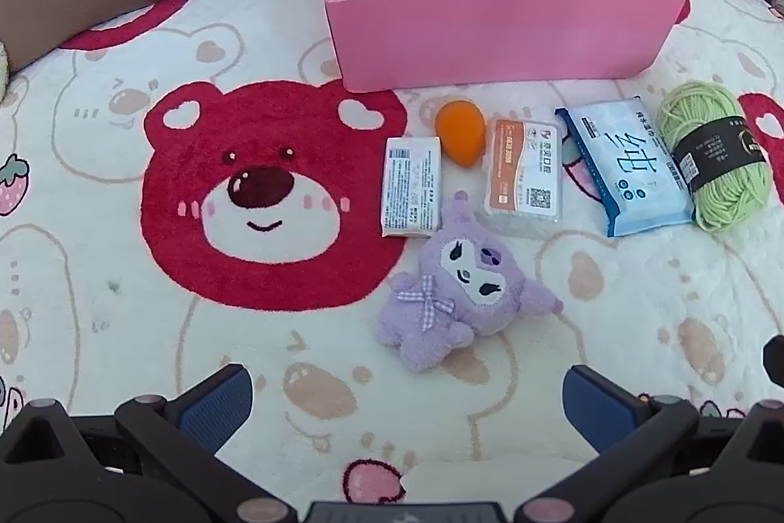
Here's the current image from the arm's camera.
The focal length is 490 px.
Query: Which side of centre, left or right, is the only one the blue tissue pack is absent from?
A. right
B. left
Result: B. left
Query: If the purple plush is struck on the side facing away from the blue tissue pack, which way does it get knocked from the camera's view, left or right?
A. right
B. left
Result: A. right
